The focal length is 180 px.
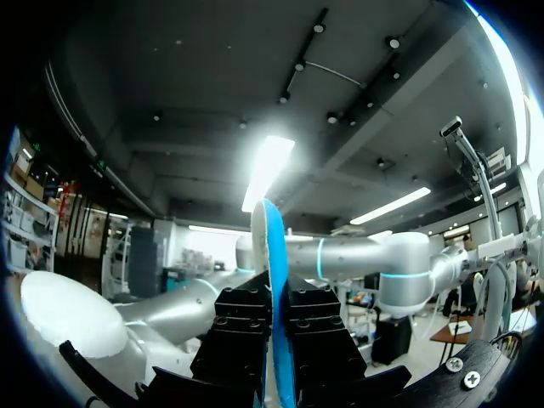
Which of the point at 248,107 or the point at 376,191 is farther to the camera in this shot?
the point at 376,191

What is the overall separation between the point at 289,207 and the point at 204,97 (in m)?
3.45

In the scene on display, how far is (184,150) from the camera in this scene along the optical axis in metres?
2.70

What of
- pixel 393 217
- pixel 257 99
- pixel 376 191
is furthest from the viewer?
pixel 393 217

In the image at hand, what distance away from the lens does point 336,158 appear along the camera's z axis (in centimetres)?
264.7

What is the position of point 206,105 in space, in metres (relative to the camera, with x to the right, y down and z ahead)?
(-1.011, -1.471, 2.103)

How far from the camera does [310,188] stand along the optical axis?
377.0 centimetres

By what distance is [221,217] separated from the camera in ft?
19.09

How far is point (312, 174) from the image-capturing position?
3.33 meters

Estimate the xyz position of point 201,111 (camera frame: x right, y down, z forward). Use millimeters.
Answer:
(-1115, -1443, 2208)

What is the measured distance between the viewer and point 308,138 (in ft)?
8.92

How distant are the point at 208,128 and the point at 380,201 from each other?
4.58 metres

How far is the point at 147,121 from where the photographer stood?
2.23 metres

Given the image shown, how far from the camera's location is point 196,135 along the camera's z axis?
2.63 m

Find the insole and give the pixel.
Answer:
(270,256)

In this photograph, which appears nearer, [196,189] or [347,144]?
[347,144]

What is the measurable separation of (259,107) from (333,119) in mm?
1031

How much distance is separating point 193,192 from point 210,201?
28.71 inches
